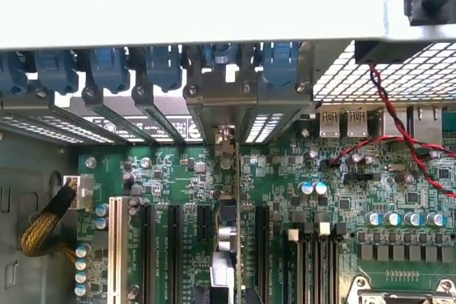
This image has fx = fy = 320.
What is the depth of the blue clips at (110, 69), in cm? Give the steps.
Physical span ≈ 1.2 cm
Edges: (92, 73), (126, 66)
Apparent span = sqrt((126 - 92)^2 + (73 - 66)^2) = 35 px
Depth = focal length * physical span / apparent span = 320 * 1.2 / 35 = 11.0 cm
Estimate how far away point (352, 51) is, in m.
0.12
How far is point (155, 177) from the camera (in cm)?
23.1
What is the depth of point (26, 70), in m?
0.12
